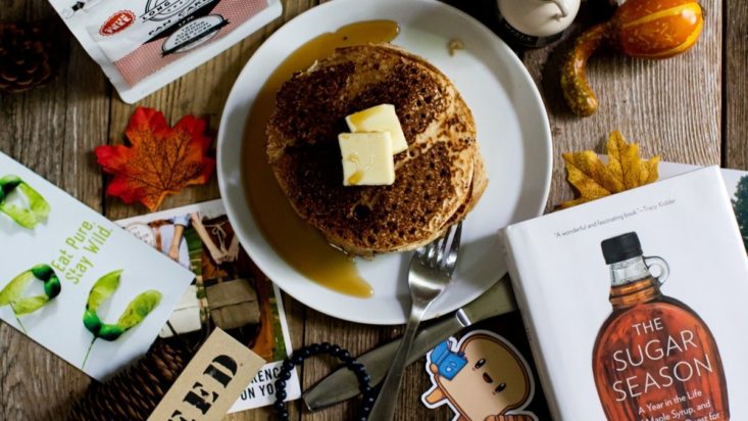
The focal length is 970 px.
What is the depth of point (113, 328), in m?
0.694
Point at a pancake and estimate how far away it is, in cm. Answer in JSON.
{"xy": [417, 169], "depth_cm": 64.3}
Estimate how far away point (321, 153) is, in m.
0.646
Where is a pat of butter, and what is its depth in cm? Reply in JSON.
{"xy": [380, 124], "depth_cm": 62.7}
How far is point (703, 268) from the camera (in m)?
0.658
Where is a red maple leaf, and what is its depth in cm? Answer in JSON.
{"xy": [156, 158], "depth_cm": 69.7}
